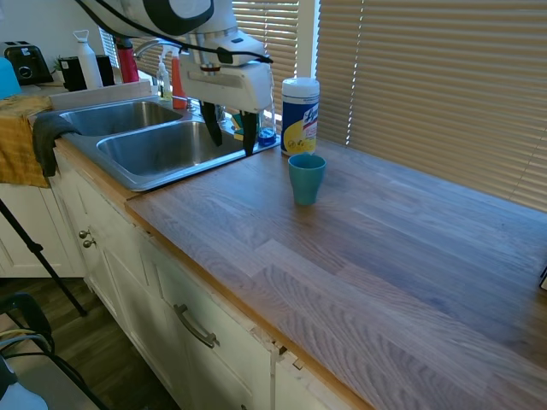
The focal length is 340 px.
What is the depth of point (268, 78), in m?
0.545
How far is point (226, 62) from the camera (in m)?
0.520
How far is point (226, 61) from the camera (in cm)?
51.7
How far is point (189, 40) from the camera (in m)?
0.531
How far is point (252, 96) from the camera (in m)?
0.536
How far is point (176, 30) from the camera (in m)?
0.447
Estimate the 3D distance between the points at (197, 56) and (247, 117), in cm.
12.4
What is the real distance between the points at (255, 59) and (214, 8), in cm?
9.0
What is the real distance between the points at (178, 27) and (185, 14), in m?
0.019
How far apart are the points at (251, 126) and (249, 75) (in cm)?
10.9
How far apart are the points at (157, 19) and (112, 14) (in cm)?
8.7
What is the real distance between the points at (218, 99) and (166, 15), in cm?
18.5
